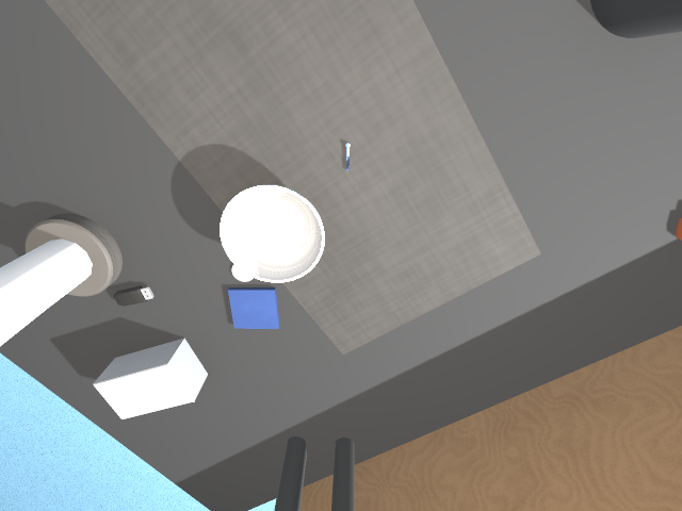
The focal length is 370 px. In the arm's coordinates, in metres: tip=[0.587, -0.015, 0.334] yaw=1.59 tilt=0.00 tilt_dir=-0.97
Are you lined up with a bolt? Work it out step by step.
Bolt: pixel (347, 155)
Going straight down, the gripper lands at: (344, 200)
Gap right in the picture ≈ 0.004 m
Gap up in the picture ≈ 0.044 m
Picture right, in the arm's axes = (cos(yaw), sin(yaw)) = (cos(1.59), sin(1.59)) = (-0.019, 1.000)
Picture up, in the arm's axes = (-sin(yaw), cos(yaw)) = (-1.000, -0.019)
Move = gap right × picture right + gap up × picture up = 0.004 × (-0.019, 1.000) + 0.044 × (-1.000, -0.019) = (-0.044, 0.003) m
New position = tip + move = (0.587, -0.015) + (-0.044, 0.003) = (0.543, -0.012) m
Length of the move = √((-0.044)² + 0.003²) = 0.044 m
Lined up (within 0.02 m)? 0.044 ≥ 0.02, so no
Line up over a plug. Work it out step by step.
Plug: pixel (133, 296)
Going straight down, the gripper lands at: (344, 200)
Gap right in the picture ≈ -0.235 m
Gap up in the picture ≈ -0.109 m
Picture right, in the arm's axes = (cos(yaw), sin(yaw)) = (cos(1.59), sin(1.59)) = (-0.019, 1.000)
Picture up, in the arm's axes = (-sin(yaw), cos(yaw)) = (-1.000, -0.019)
Move = gap right × picture right + gap up × picture up = -0.235 × (-0.019, 1.000) + (-0.109) × (-1.000, -0.019) = (0.113, -0.233) m
New position = tip + move = (0.587, -0.015) + (0.113, -0.233) = (0.700, -0.248) m
Length of the move = √(0.113² + (-0.233)²) = 0.259 m
Lined up before moving (within 0.02 m)? 0.259 ≥ 0.02, so no
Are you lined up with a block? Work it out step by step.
Block: pixel (151, 379)
Going straight down, the gripper lands at: (344, 200)
Gap right in the picture ≈ -0.216 m
Gap up in the picture ≈ -0.194 m
Picture right, in the arm's axes = (cos(yaw), sin(yaw)) = (cos(1.59), sin(1.59)) = (-0.019, 1.000)
Picture up, in the arm's axes = (-sin(yaw), cos(yaw)) = (-1.000, -0.019)
Move = gap right × picture right + gap up × picture up = -0.216 × (-0.019, 1.000) + (-0.194) × (-1.000, -0.019) = (0.198, -0.212) m
New position = tip + move = (0.587, -0.015) + (0.198, -0.212) = (0.785, -0.227) m
Length of the move = √(0.198² + (-0.212)²) = 0.290 m
Lined up (within 0.02 m)? 0.290 ≥ 0.02, so no
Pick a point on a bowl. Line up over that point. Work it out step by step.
Bowl: pixel (272, 233)
Going straight down, the gripper lands at: (344, 200)
Gap right in the picture ≈ -0.074 m
Gap up in the picture ≈ -0.034 m
Picture right, in the arm's axes = (cos(yaw), sin(yaw)) = (cos(1.59), sin(1.59)) = (-0.019, 1.000)
Picture up, in the arm's axes = (-sin(yaw), cos(yaw)) = (-1.000, -0.019)
Move = gap right × picture right + gap up × picture up = -0.074 × (-0.019, 1.000) + (-0.034) × (-1.000, -0.019) = (0.035, -0.073) m
New position = tip + move = (0.587, -0.015) + (0.035, -0.073) = (0.622, -0.088) m
Length of the move = √(0.035² + (-0.073)²) = 0.081 m
Lined up before moving (within 0.02 m)? 0.081 ≥ 0.02, so no
